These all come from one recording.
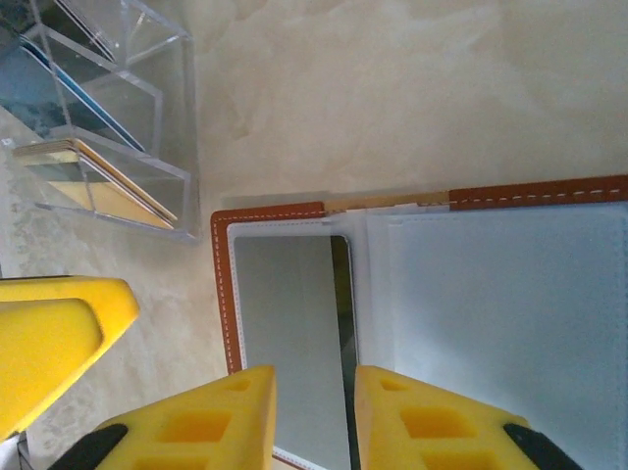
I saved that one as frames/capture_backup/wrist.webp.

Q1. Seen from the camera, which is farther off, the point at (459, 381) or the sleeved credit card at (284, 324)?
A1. the sleeved credit card at (284, 324)

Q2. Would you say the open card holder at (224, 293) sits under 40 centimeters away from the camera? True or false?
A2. true

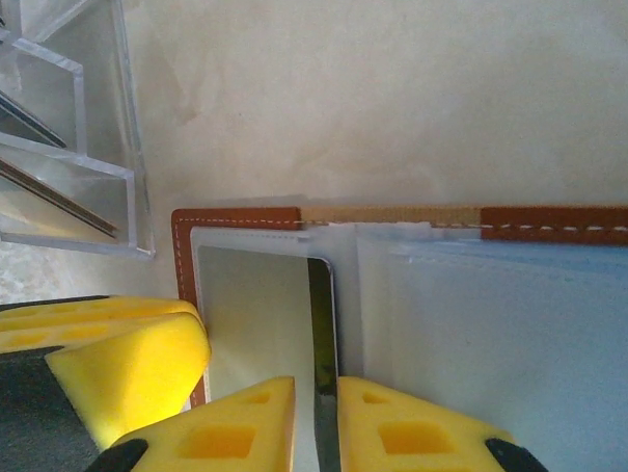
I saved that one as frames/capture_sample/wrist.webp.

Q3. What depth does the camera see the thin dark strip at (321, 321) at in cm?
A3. 9.5 centimeters

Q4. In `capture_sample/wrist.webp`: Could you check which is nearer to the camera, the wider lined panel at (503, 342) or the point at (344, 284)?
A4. the wider lined panel at (503, 342)

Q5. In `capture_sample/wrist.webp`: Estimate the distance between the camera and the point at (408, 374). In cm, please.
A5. 8.3 centimeters

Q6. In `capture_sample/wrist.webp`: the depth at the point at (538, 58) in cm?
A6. 6.3 centimeters

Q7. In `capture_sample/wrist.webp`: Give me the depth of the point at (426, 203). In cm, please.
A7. 7.9 centimeters

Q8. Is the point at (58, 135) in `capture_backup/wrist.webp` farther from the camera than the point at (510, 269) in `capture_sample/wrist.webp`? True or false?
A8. true

